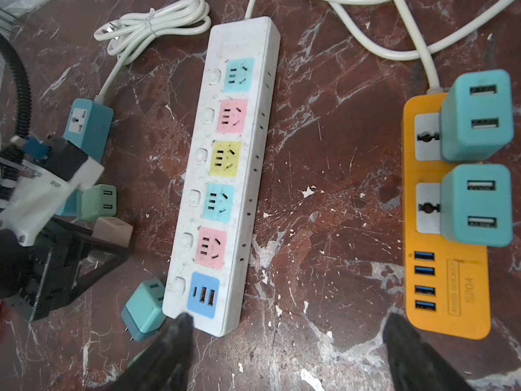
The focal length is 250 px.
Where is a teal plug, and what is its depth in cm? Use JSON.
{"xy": [477, 220], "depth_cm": 13.3}
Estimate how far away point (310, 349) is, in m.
0.23
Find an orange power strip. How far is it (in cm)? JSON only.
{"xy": [447, 307], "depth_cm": 17.0}
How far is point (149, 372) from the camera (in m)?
0.07
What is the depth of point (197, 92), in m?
0.33
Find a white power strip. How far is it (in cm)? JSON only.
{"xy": [221, 184], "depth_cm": 25.4}
